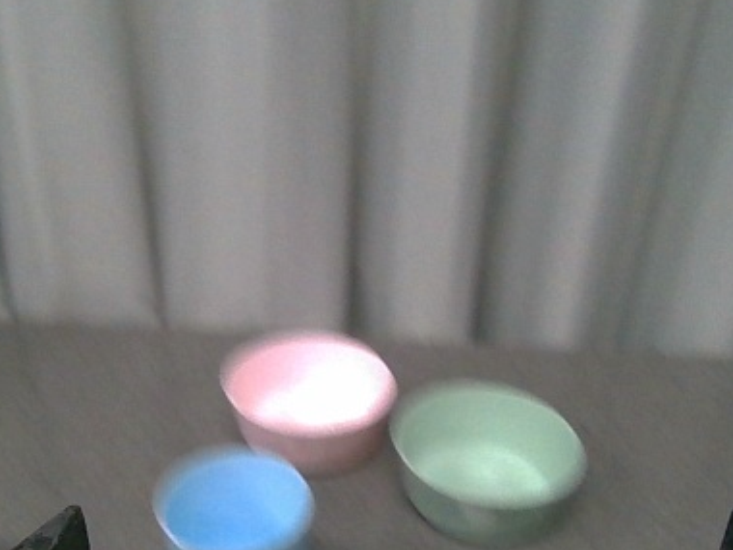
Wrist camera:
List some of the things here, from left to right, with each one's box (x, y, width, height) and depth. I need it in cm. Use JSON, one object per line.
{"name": "pink bowl", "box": [220, 332, 177, 143], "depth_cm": 59.6}
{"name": "green bowl", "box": [392, 380, 194, 168], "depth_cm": 53.4}

